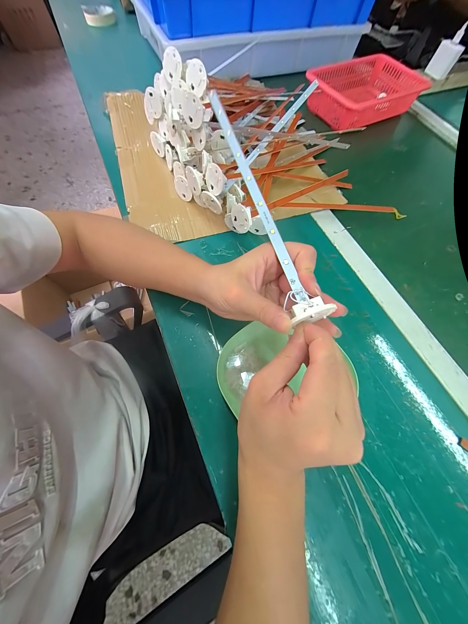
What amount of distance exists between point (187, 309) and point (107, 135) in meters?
0.454

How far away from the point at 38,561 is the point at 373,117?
0.872 meters

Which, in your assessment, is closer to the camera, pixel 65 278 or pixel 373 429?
pixel 373 429

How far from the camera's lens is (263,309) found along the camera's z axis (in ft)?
0.583

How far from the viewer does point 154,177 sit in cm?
40.6

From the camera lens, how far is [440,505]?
222 mm

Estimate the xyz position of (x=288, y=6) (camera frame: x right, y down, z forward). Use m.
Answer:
(0.121, -0.675, 0.474)

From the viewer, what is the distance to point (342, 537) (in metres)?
0.210

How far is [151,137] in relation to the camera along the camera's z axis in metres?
0.400

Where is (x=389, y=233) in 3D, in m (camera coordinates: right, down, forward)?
(0.275, -0.138, 0.379)

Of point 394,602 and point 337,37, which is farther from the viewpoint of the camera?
point 337,37

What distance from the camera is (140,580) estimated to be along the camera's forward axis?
2.373 ft

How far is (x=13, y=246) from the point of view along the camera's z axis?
21.0 cm

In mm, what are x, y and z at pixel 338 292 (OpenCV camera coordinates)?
(154, -28, 315)

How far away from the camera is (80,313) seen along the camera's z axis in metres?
0.453

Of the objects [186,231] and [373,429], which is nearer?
[373,429]

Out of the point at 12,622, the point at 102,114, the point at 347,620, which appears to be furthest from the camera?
the point at 102,114

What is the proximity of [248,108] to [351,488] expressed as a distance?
0.642 meters

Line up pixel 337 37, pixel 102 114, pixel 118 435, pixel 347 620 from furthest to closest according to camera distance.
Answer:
pixel 337 37
pixel 102 114
pixel 118 435
pixel 347 620

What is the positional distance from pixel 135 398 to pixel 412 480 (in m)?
0.401

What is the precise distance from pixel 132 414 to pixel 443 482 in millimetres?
422

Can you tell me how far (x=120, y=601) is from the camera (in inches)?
27.49

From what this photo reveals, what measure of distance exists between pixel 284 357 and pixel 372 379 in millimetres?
180
